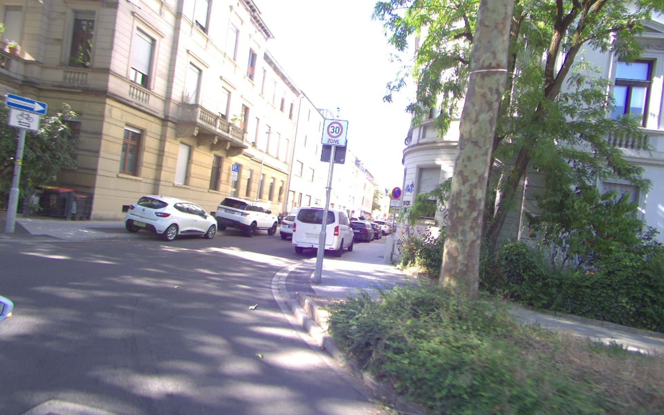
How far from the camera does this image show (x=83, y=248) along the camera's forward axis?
852 cm

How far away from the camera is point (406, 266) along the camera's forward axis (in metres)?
11.2

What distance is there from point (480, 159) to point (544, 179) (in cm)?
839

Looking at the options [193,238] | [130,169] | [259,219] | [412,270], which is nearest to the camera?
[412,270]

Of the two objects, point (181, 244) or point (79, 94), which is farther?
point (79, 94)

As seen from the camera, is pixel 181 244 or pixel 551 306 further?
pixel 181 244

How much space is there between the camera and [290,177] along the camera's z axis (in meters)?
33.9

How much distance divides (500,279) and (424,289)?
1.81 meters

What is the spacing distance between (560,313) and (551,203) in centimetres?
274

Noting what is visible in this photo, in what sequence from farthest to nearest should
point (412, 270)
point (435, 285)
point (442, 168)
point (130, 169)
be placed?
point (130, 169) > point (442, 168) > point (412, 270) > point (435, 285)

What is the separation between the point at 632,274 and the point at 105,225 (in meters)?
15.9

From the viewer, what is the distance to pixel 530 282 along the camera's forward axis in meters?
7.42

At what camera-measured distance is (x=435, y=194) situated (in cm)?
1000

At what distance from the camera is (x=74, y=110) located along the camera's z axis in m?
13.4

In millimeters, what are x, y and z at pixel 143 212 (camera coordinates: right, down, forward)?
(-6530, -145, 11730)

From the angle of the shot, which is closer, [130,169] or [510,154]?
[510,154]

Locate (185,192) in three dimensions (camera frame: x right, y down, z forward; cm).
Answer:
(-778, -126, 1792)

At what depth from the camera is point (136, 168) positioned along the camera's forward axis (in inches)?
601

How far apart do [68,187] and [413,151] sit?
530 inches

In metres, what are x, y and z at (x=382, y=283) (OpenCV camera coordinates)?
(1.25, 1.64, 8.72)

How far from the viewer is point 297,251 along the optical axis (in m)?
13.8

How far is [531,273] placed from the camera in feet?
24.2

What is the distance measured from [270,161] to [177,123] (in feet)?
43.1
